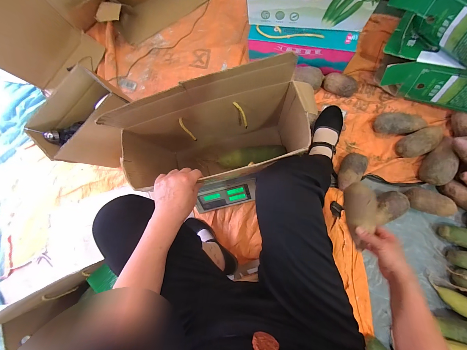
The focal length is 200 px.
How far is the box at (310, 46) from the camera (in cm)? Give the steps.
Opposite edges: (247, 46), (354, 53)
Physical size ~ 36.1 cm
Size in pixels = sqrt((354 - 247)**2 + (53 - 46)**2) = 107 px
Depth = focal length * physical size / size in pixels = 200 * 36.1 / 107 = 67.5 cm
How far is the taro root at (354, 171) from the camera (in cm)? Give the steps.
Opposite edges: (355, 152), (342, 190)
Physical size ~ 13.0 cm
Size in pixels = sqrt((355 - 342)**2 + (190 - 152)**2) = 40 px
Depth = focal length * physical size / size in pixels = 200 * 13.0 / 40 = 65.0 cm
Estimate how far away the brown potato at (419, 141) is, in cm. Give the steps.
Opposite edges: (395, 153), (443, 132)
Physical size ~ 16.8 cm
Size in pixels = sqrt((443 - 395)**2 + (153 - 132)**2) = 52 px
Depth = focal length * physical size / size in pixels = 200 * 16.8 / 52 = 64.6 cm
